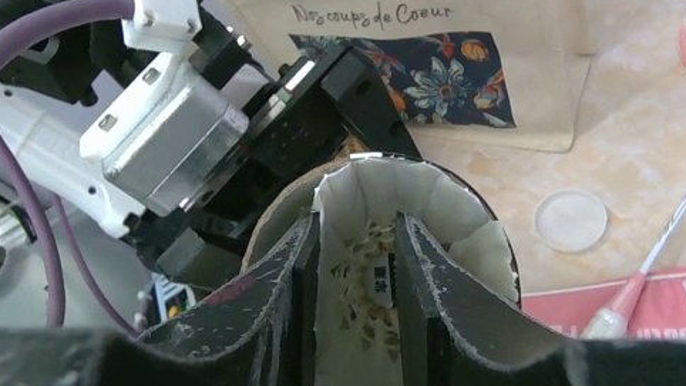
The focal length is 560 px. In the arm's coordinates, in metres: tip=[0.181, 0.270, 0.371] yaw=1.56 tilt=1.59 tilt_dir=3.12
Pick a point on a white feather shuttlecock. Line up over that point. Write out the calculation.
White feather shuttlecock: pixel (476, 247)
Spot straight below the gripper: (360, 225)
Gap right in the image ≈ 0.028 m
Gap up in the image ≈ -0.006 m
Image right, in the arm's axes = (cos(yaw), sin(yaw)) = (cos(1.56), sin(1.56)) = (0.011, 1.000)
Image up, in the arm's axes = (-sin(yaw), cos(yaw)) = (-1.000, 0.011)
Move = gap right × image right + gap up × image up = 0.028 × (0.011, 1.000) + (-0.006) × (-1.000, 0.011) = (0.006, 0.028) m
Goal = tip + move = (0.181, 0.270) + (0.006, 0.028) = (0.187, 0.298) m
Distance to move = √(0.006² + 0.028²) = 0.029 m
Lined up before moving (within 0.02 m)? 0.029 ≥ 0.02, so no
